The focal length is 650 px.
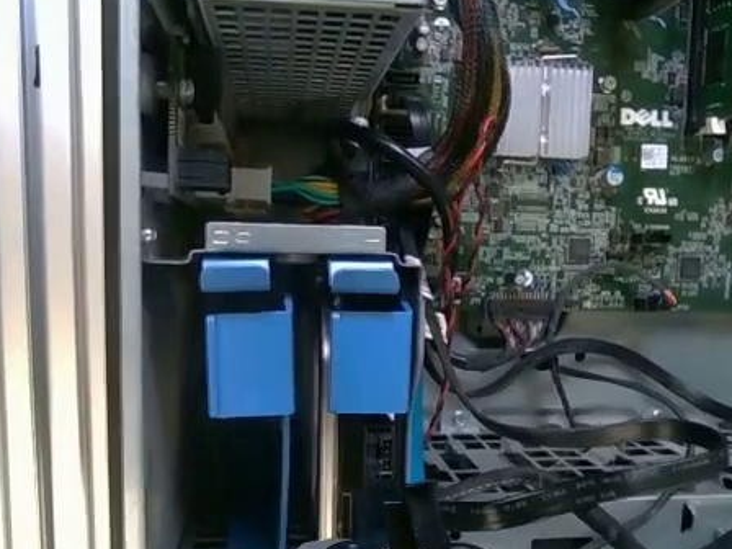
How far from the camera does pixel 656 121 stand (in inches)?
12.49

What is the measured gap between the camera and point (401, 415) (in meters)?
0.17

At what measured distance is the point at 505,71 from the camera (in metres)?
0.24

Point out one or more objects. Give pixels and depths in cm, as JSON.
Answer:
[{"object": "disk", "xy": [365, 353], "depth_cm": 16.2}]

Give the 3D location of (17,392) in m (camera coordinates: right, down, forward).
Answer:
(-0.161, 0.055, 0.288)

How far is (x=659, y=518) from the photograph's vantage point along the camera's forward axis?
0.790 feet

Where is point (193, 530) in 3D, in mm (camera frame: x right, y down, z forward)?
(-65, 96, 235)

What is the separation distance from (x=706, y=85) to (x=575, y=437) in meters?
0.17

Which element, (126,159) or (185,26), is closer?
(126,159)

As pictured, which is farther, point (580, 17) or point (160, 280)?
point (580, 17)

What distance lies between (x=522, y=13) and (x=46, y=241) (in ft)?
0.79

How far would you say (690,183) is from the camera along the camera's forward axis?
323 mm

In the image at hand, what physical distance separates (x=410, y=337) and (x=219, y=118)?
0.09 metres

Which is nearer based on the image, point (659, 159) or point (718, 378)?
point (659, 159)

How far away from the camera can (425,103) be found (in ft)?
0.95

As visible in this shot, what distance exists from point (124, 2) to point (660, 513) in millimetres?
242

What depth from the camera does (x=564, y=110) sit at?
0.30 m

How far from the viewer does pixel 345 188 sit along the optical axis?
0.790 ft
